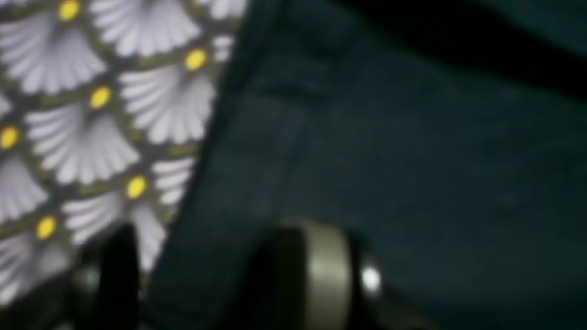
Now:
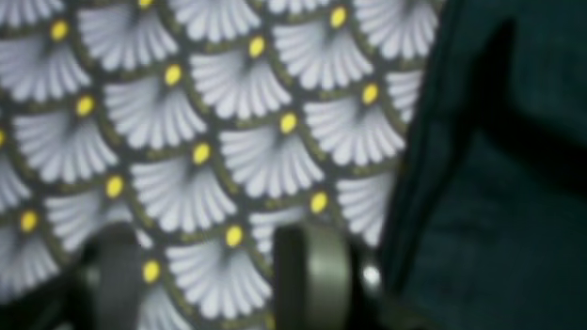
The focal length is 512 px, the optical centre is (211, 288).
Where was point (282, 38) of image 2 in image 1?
out of view
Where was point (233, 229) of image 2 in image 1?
[135, 180]
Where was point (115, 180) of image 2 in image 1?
[7, 131]
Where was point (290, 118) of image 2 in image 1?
[197, 56]
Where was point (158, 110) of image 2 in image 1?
[52, 51]
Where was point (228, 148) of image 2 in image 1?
[129, 90]
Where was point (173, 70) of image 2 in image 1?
[68, 5]
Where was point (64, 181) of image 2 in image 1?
out of view
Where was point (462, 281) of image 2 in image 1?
[383, 231]
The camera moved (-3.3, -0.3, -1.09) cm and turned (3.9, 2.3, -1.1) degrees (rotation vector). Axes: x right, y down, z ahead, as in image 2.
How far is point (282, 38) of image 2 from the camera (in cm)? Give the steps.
Same point in image 1: out of view, so can't triangulate
Estimated depth ≈ 16.2 cm
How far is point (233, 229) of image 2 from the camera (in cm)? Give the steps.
Same point in image 1: (135, 180)
Lens distortion: small
Corrected for the turn = (135, 180) rotated by (-3.9, -2.3, 1.1) degrees = (117, 214)
Shift in x = 117 - 233 = -116 px
Pixels from centre = 117 - 211 = -94 px
Depth = (focal length × move right - pixels from centre × move ahead) / shift = (512 × (-3.3) - (-94) × (-1.09)) / (-116) = (-1689.6 - 102.46) / (-116) = -1792.06 / (-116) = 15.4 cm
